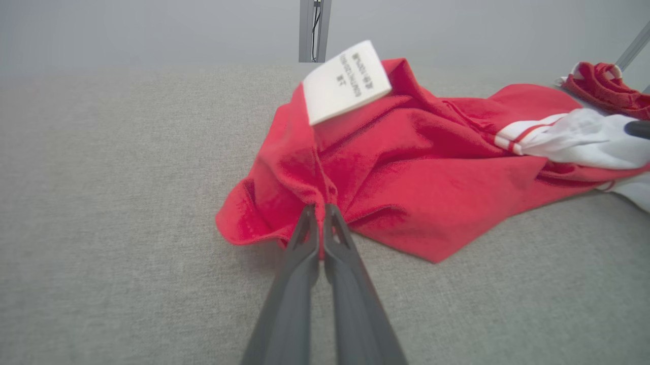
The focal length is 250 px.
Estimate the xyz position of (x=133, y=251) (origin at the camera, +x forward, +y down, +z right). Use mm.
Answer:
(131, 31, -103)

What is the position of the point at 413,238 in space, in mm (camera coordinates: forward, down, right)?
(141, 25, 49)

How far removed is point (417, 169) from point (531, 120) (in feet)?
0.34

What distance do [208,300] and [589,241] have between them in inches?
10.10

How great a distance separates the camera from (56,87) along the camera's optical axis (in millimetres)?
241

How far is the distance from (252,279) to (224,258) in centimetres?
2.0

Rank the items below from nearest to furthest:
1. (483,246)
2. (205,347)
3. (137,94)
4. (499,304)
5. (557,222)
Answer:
1. (205,347)
2. (499,304)
3. (483,246)
4. (557,222)
5. (137,94)

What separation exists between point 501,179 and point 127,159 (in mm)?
253

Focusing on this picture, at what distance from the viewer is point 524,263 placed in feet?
0.50

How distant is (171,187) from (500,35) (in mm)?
860

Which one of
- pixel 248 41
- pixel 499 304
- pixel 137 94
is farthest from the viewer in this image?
pixel 248 41

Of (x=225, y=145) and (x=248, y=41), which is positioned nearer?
(x=225, y=145)

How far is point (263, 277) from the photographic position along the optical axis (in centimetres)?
13.0

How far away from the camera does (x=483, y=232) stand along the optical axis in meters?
0.15

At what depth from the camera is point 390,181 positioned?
0.482 feet

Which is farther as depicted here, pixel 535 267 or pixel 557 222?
pixel 557 222

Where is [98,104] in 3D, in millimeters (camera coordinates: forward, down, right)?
(222, -83, -211)

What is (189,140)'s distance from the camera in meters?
0.19

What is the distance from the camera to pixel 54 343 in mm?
101

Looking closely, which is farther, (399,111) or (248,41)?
(248,41)

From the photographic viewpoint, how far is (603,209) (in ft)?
0.66

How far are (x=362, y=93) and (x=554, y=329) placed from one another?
16.4 centimetres

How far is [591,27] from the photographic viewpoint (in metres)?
0.66
